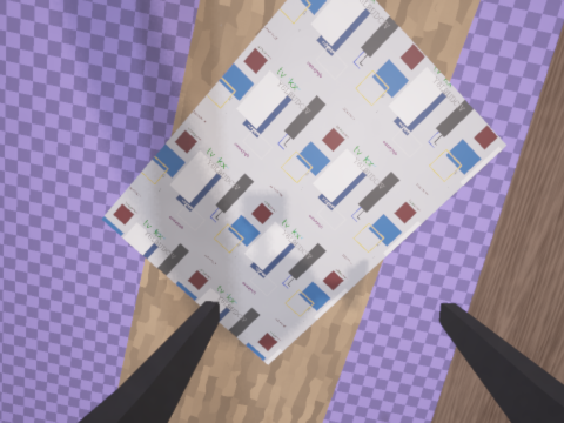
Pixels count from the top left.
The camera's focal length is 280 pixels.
depth at the surface at (x=149, y=254) (m): 0.282
range to the surface at (x=369, y=272) (m): 0.256
the surface at (x=331, y=303) distance from viewpoint (m): 0.266
the surface at (x=563, y=338) or the surface at (x=306, y=369) in front: surface at (x=306, y=369)
the surface at (x=62, y=148) depth (m): 0.277
depth of the surface at (x=508, y=284) (m): 0.873
